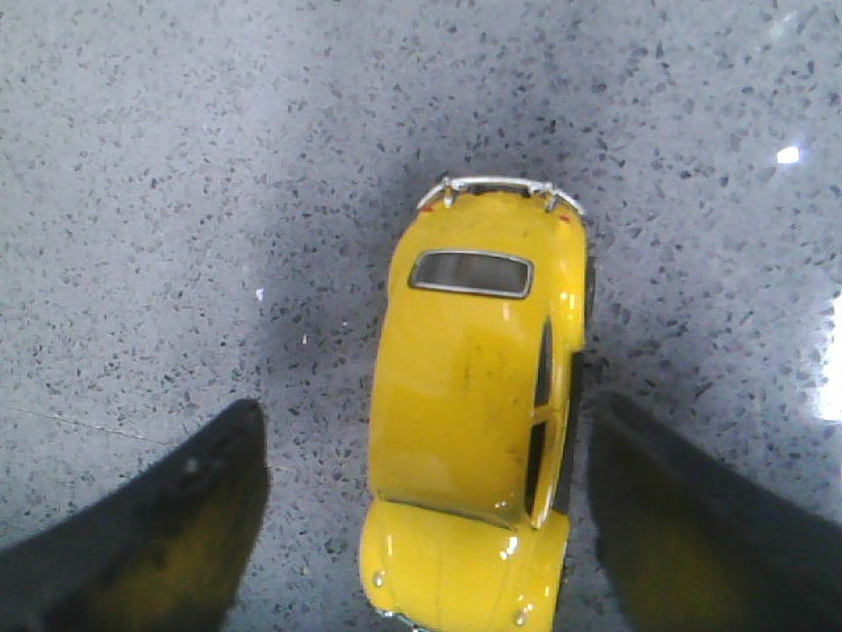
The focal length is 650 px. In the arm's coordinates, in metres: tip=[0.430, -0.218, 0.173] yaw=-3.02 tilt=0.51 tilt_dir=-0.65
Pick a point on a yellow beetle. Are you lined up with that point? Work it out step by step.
Yellow beetle: at (463, 540)
Where the gripper would land: (446, 453)
Gap right in the picture ≈ 0.001 m
Gap up in the picture ≈ -0.020 m
Picture right, in the arm's axes = (cos(yaw), sin(yaw)) = (cos(-3.02), sin(-3.02)) = (-0.993, -0.121)
Picture up, in the arm's axes = (-sin(yaw), cos(yaw)) = (0.121, -0.993)
Move = gap right × picture right + gap up × picture up = 0.001 × (-0.993, -0.121) + (-0.020) × (0.121, -0.993) = (-0.003, 0.020) m
Goal = tip + move = (0.430, -0.218) + (-0.003, 0.020) = (0.427, -0.198) m
Length of the move = √((-0.003)² + 0.020²) = 0.02022 m
Lined up (within 0.02 m)? 0.02022 ≥ 0.02, so no
